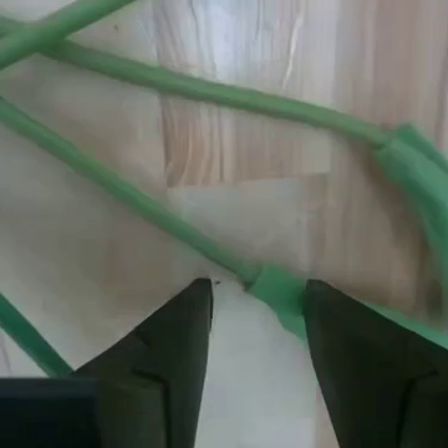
- the green stem at pixel [123, 191] offset left or right of the jaws: left by 0.031 metres
- Own-frame vertical end effector shift toward the green stem at pixel [123, 191]: up
